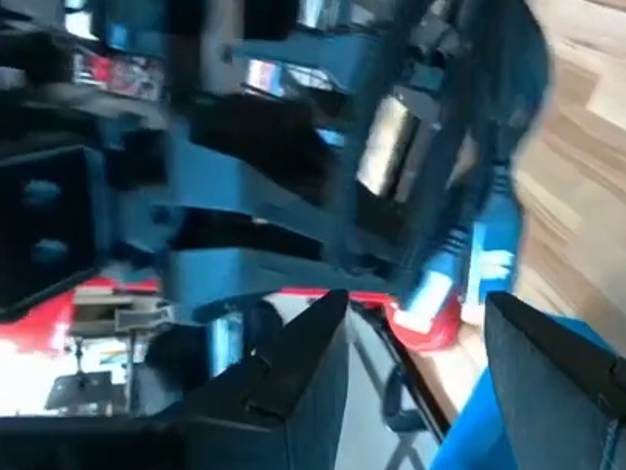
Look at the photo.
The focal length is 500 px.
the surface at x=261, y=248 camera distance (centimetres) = 16.7
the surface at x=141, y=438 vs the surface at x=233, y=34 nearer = surface at x=141, y=438
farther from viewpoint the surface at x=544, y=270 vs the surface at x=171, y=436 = surface at x=544, y=270
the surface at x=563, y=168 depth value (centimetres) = 47.7
